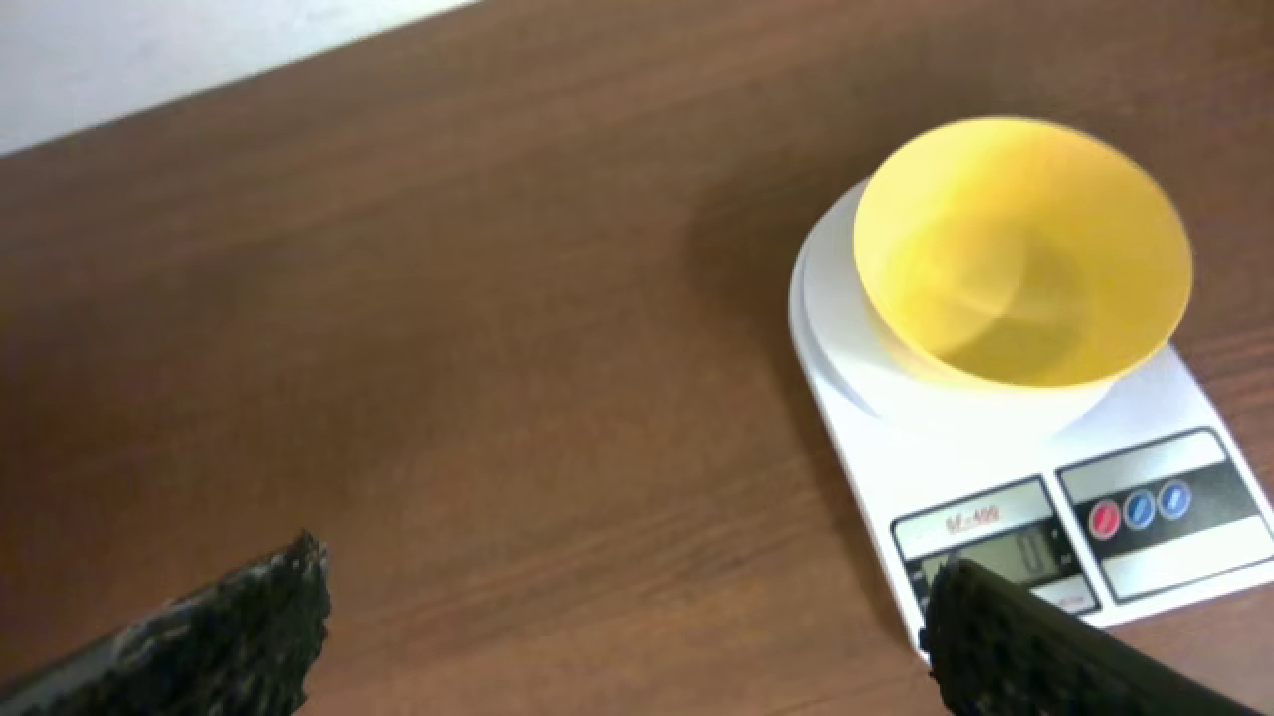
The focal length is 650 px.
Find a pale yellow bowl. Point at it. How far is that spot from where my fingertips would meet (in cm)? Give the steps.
Where the fingertips would meet: pixel (631, 587), depth: about 9.5 cm
Pale yellow bowl: pixel (1024, 245), depth: about 28.7 cm
Forward = object depth - fingertip depth = 28.7 - 9.5 = 19.2 cm
Right of the fingertips: about 17.3 cm
Down from the fingertips: about -8.4 cm
Straight-line distance = sqrt(forward^2 + right^2 + down^2) = sqrt(19.2^2 + 17.3^2 + (-8.4)^2) = 27.2 cm
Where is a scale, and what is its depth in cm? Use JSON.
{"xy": [1085, 486], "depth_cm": 26.7}
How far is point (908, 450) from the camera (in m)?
0.28
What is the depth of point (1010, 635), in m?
0.08
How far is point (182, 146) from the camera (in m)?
0.46
